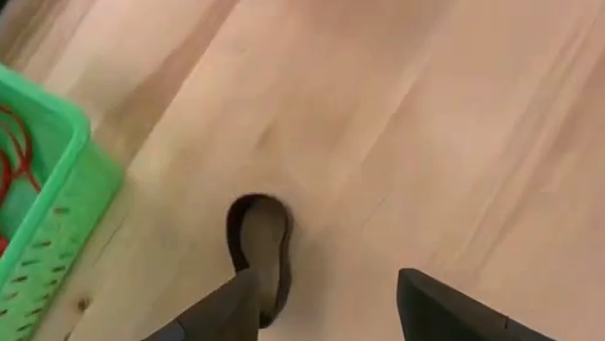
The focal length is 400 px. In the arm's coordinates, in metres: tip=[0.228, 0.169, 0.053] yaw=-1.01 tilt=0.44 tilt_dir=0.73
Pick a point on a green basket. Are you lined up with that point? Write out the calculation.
Green basket: at (25, 260)
Spot straight below the gripper: (333, 276)
Error right in the image ≈ -0.105 m
Error up in the image ≈ 0.007 m
Image right, in the arm's axes = (cos(yaw), sin(yaw)) = (cos(-1.01), sin(-1.01)) = (0.532, -0.847)
Image up, in the arm's axes = (-sin(yaw), cos(yaw)) = (0.847, 0.532)
Move = error right × image right + error up × image up = -0.105 × (0.532, -0.847) + 0.007 × (0.847, 0.532) = (-0.050, 0.093) m
Goal = tip + move = (0.228, 0.169) + (-0.050, 0.093) = (0.178, 0.262) m
Distance to move = √((-0.050)² + 0.093²) = 0.106 m
Lined up (within 0.02 m)? 0.106 ≥ 0.02, so no
